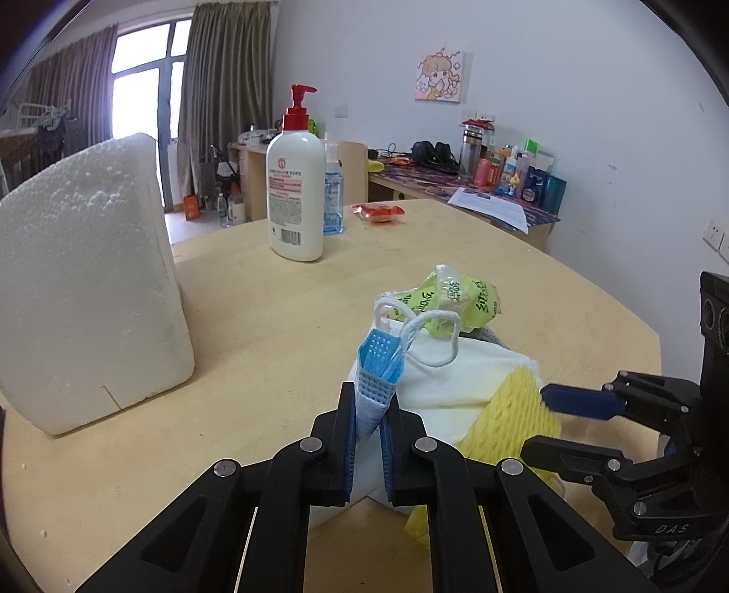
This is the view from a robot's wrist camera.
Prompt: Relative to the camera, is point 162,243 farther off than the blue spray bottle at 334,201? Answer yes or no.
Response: no

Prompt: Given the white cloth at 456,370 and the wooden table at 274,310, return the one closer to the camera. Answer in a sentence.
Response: Depth-wise, of the white cloth at 456,370 and the wooden table at 274,310, the nearer is the white cloth.

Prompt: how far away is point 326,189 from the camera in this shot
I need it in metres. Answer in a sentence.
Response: The z-distance from the camera to point 326,189 is 0.341 metres.

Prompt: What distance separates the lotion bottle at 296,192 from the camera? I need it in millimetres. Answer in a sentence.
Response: The lotion bottle at 296,192 is at a depth of 257 millimetres.

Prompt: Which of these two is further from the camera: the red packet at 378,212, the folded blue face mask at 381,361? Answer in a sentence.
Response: As for the red packet at 378,212 and the folded blue face mask at 381,361, the farther away is the red packet.

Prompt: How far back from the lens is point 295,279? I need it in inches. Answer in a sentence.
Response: From the lens, point 295,279 is about 11.1 inches away.

